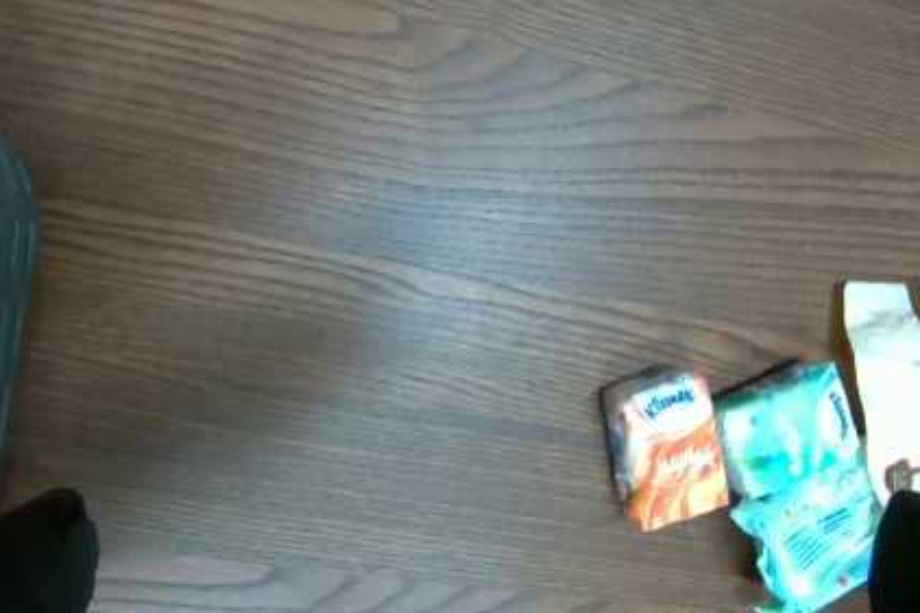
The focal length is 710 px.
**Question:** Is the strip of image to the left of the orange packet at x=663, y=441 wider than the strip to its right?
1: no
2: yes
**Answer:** 2

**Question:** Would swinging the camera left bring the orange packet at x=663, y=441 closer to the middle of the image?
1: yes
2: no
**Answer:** 2

